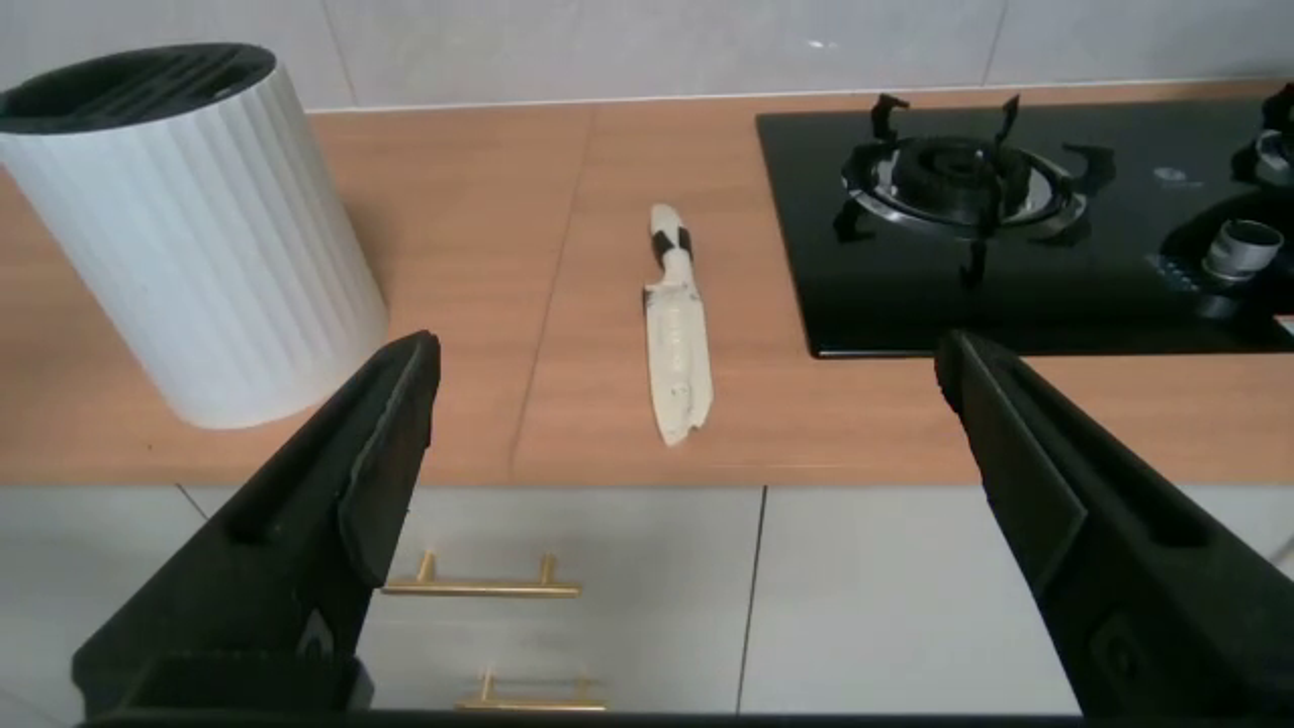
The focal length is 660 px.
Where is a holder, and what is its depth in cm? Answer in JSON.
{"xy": [199, 233], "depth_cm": 34.6}
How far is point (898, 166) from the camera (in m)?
0.600
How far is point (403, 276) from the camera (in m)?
0.540
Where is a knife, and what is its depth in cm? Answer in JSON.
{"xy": [676, 350], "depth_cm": 43.2}
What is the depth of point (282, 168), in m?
0.377
